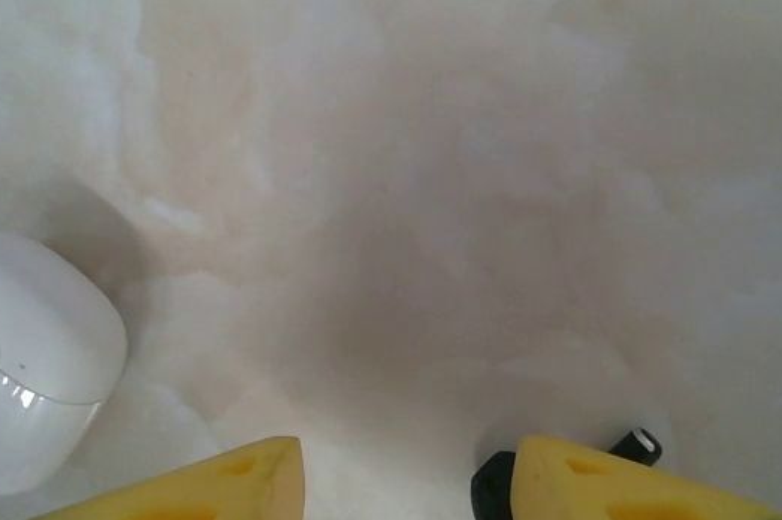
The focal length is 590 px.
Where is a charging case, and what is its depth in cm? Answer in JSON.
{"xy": [27, 338], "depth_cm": 10.6}
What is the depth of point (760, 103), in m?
0.10
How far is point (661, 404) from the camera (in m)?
0.10
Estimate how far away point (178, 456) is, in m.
0.12
